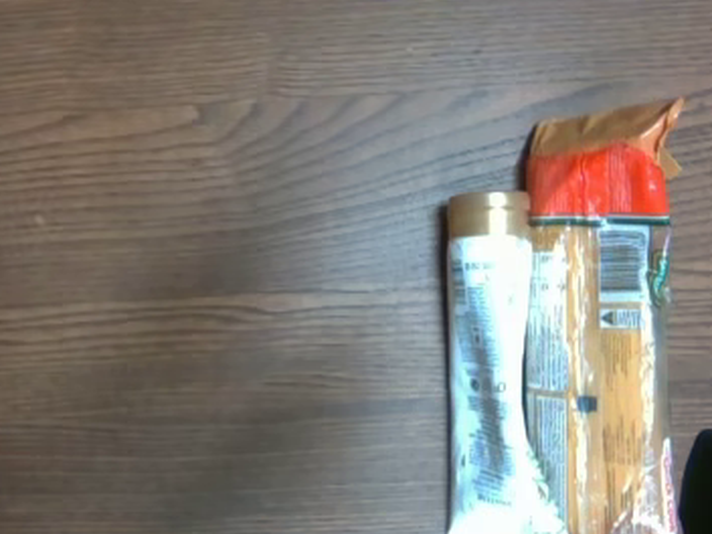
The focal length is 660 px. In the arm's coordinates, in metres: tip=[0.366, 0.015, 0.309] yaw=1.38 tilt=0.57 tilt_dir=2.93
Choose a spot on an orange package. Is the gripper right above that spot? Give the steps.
Orange package: pixel (601, 164)
Where the gripper would land: (318, 346)
Gap right in the picture ≈ 0.159 m
Gap up in the picture ≈ 0.104 m
Picture right, in the arm's axes = (cos(yaw), sin(yaw)) = (cos(1.38), sin(1.38)) = (0.190, 0.982)
Picture up, in the arm's axes = (-sin(yaw), cos(yaw)) = (-0.982, 0.190)
Move = gap right × picture right + gap up × picture up = 0.159 × (0.190, 0.982) + 0.104 × (-0.982, 0.190) = (-0.072, 0.176) m
Target = tip + move = (0.366, 0.015) + (-0.072, 0.176) = (0.294, 0.191) m
Distance to move = √((-0.072)² + 0.176²) = 0.190 m
Lined up (within 0.02 m)? 0.190 ≥ 0.02, so no
